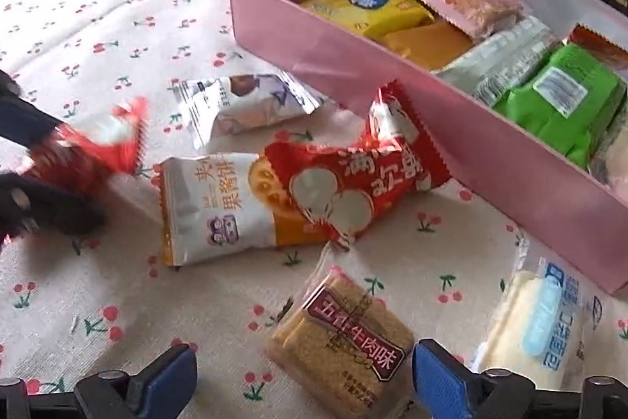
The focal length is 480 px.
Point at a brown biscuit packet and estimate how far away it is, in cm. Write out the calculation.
Pixel: (337, 344)
Opposite edges: (309, 391), (383, 306)
Span in pixels = √((383 - 309)² + (391 - 306)²) = 113 px
Physical span ≈ 3.7 cm
Depth = focal length · physical span / span in pixels = 480 · 3.7 / 113 = 15.7 cm
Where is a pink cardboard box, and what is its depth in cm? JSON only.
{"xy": [547, 195], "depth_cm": 18.0}
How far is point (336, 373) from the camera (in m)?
0.142
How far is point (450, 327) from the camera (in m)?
0.174
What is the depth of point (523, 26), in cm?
24.2
